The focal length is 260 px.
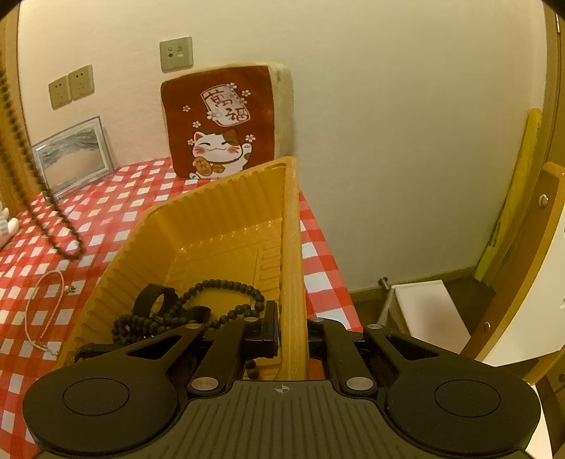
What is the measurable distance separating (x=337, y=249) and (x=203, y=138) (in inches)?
26.12

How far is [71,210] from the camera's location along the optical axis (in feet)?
1.511

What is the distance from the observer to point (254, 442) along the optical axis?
0.039 meters

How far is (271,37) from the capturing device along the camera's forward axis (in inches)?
20.33

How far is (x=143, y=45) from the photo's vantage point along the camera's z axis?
459 millimetres

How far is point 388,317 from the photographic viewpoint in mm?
916

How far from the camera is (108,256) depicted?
0.336 metres

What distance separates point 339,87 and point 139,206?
0.588 m

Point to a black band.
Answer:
(154, 297)

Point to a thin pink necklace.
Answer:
[42,311]

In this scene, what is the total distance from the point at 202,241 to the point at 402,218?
84.8 cm

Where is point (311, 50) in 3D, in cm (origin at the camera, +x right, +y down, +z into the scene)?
(7.4, -50.7, 55.0)

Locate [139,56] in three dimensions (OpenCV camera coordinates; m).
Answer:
(-0.371, -0.485, 0.476)

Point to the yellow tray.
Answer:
[293, 229]

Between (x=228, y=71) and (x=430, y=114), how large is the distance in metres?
0.677

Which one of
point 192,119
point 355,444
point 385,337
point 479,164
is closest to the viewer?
point 355,444

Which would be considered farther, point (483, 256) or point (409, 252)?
point (483, 256)

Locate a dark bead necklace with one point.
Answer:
(226, 285)

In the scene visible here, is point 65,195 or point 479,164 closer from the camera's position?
point 65,195

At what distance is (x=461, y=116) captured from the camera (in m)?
0.705

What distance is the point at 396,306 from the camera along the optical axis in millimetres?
824
